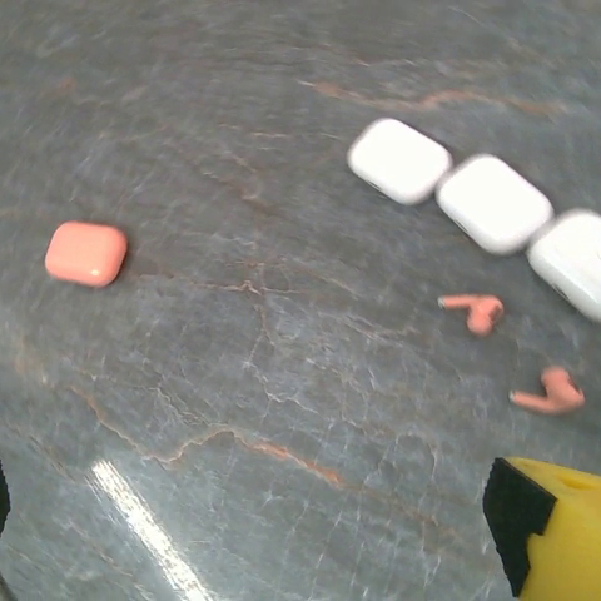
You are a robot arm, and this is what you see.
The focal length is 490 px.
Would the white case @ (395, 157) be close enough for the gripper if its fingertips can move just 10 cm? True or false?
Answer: false
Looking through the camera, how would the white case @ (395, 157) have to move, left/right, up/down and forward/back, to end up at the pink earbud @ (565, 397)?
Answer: right by 6.7 cm, down by 13.9 cm, back by 6.3 cm
